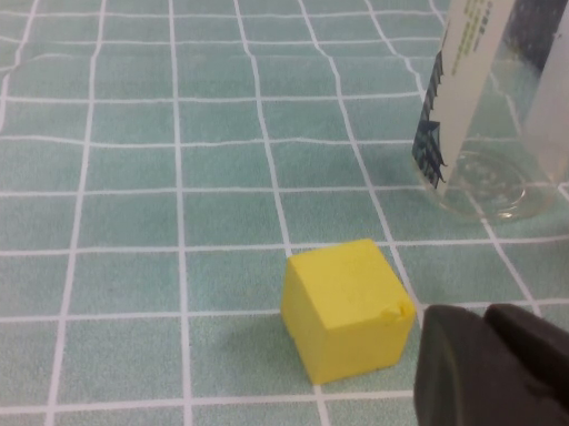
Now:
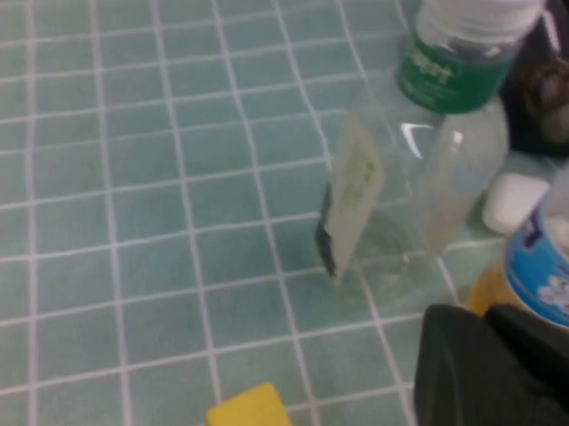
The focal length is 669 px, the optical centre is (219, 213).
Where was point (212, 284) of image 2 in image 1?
[290, 187]
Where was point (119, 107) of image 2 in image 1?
[192, 41]
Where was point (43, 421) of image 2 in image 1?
[81, 286]
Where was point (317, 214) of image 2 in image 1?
[408, 139]
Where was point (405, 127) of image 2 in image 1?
out of view
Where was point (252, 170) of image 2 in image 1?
[336, 97]
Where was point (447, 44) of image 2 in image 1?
out of view
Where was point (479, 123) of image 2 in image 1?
out of view
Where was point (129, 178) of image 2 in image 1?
[199, 93]
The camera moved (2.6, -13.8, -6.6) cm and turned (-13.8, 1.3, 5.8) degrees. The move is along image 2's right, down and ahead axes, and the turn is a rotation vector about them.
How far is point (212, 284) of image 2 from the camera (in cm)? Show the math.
In image 1: (290, 187)
Lens distortion: small
With the camera's turn undone = (290, 187) rotated by (13.8, -1.3, -5.8) degrees = (266, 15)
Disparity in y = 15 - 284 = -269 px
Pixels from centre = 15 - 213 = -198 px
Depth = (focal length × move down - pixels from centre × move ahead) / disparity = (669 × (-13.8) - (-198) × (-6.6)) / (-269) = (-9232.2 - 1306.8) / (-269) = -10539 / (-269) = 39.2 cm
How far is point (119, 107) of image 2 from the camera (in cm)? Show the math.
In image 1: (192, 41)
Lens distortion: small
With the camera's turn undone = (192, 41) rotated by (13.8, -1.3, -5.8) degrees = (146, -141)
Disparity in y = -141 - 107 = -248 px
Pixels from centre = -141 - 213 = -354 px
Depth = (focal length × move down - pixels from centre × move ahead) / disparity = (669 × (-13.8) - (-354) × (-6.6)) / (-248) = (-9232.2 - 2336.4) / (-248) = -11568.6 / (-248) = 46.6 cm
